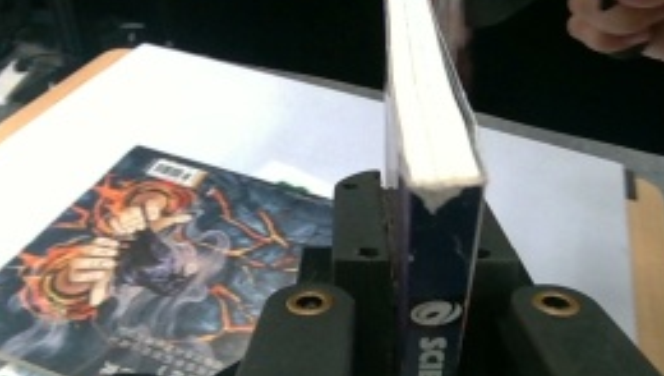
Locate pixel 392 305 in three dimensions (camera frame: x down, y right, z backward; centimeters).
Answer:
(1.8, 0.9, -8.1)

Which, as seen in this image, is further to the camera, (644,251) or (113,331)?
(644,251)

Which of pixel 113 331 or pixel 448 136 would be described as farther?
pixel 113 331

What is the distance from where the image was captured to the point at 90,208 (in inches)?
14.76

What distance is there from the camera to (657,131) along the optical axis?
122.5cm

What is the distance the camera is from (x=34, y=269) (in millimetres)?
333

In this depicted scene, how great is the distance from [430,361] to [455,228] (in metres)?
0.02

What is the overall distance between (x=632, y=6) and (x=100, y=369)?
11.97 inches

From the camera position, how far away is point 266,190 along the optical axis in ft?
1.32

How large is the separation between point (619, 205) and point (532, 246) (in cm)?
10.8

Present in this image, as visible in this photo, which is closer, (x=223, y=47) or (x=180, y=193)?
(x=180, y=193)

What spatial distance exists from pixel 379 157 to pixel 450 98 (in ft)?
1.39

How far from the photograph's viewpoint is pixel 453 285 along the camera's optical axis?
0.209ft

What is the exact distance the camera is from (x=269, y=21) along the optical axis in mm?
1503

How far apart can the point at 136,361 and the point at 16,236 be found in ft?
0.52

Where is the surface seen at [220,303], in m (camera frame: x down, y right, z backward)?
(0.067, -0.064, -0.322)

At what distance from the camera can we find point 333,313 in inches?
2.84

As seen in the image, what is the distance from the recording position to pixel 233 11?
1.53 m

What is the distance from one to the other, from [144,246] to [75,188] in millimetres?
112

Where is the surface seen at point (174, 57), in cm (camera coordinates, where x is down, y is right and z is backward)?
(-13.3, -16.0, -58.9)

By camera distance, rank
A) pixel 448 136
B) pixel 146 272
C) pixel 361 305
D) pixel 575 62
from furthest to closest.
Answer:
pixel 575 62
pixel 146 272
pixel 361 305
pixel 448 136

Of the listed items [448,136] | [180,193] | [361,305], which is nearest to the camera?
[448,136]

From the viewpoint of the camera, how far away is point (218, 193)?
0.40m
